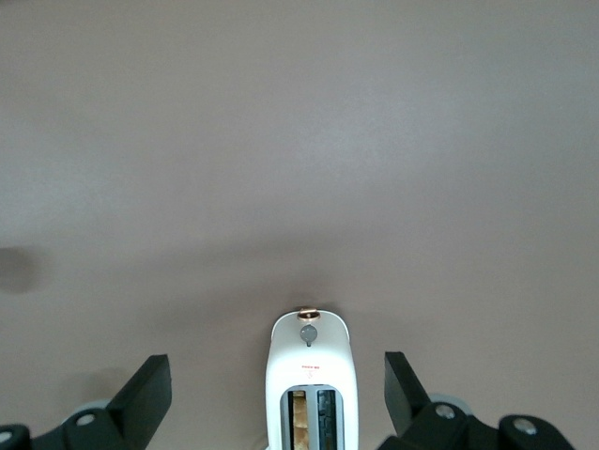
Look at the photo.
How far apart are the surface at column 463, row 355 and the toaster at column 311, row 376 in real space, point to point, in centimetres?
32.6
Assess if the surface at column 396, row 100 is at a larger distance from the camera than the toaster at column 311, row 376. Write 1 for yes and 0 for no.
1
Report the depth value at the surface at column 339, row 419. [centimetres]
50.9
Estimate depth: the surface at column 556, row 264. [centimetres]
62.5
